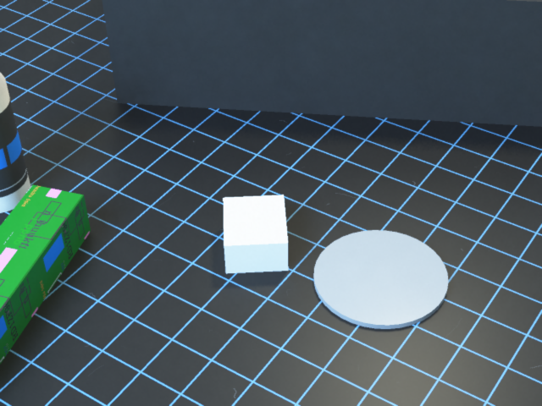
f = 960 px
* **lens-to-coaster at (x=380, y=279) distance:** 68 cm
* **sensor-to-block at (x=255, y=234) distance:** 69 cm
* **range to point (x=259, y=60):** 82 cm
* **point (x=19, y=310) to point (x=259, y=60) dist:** 30 cm
